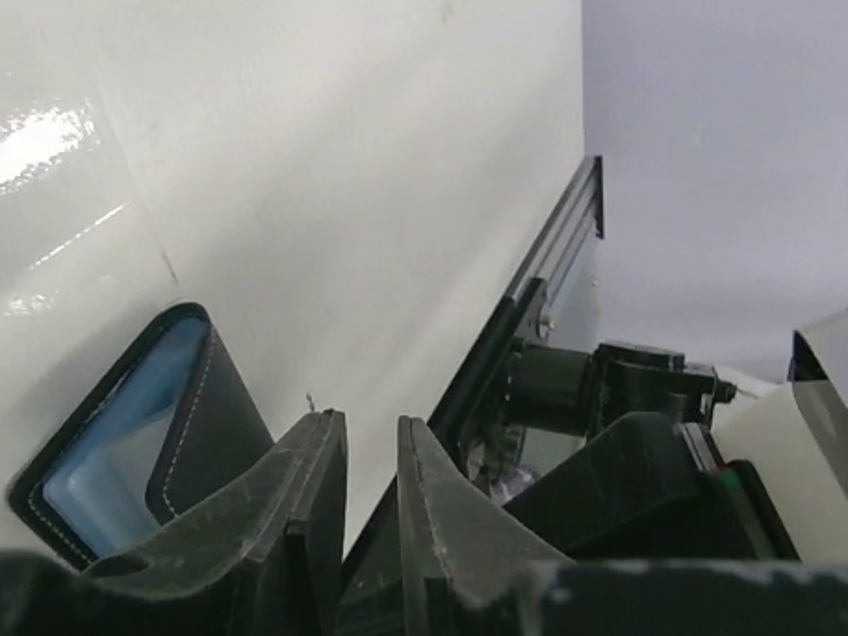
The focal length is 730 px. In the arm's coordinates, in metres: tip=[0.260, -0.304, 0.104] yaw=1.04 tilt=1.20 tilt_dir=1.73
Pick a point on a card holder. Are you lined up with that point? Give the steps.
Card holder: pixel (112, 447)
Where the gripper would land if lowered straight down: (55, 361)
Offset right in the image ≈ 0.010 m
Offset up in the image ≈ -0.027 m
Image right, in the arm's axes = (cos(yaw), sin(yaw)) = (cos(1.04), sin(1.04)) = (0.506, 0.862)
Image up, in the arm's axes = (-sin(yaw), cos(yaw)) = (-0.862, 0.506)
Move = offset right * image right + offset up * image up = 0.010 * (0.506, 0.862) + (-0.027) * (-0.862, 0.506) = (0.028, -0.005) m
New position = tip + move = (0.260, -0.304) + (0.028, -0.005) = (0.288, -0.309) m
Length of the move = sqrt(0.028^2 + (-0.005)^2) = 0.028 m
Lined up (within 0.02 m)? 0.028 >= 0.02, so no
